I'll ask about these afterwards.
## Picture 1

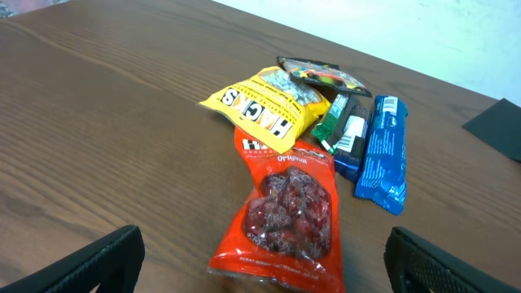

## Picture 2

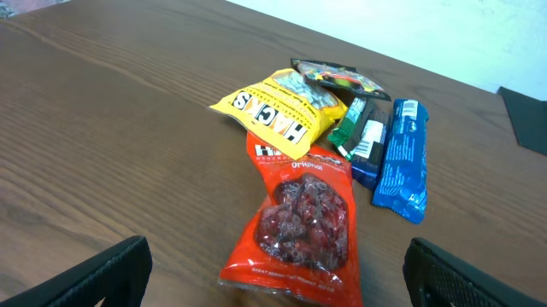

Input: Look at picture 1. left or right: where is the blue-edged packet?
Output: right
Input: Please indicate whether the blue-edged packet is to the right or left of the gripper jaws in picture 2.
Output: right
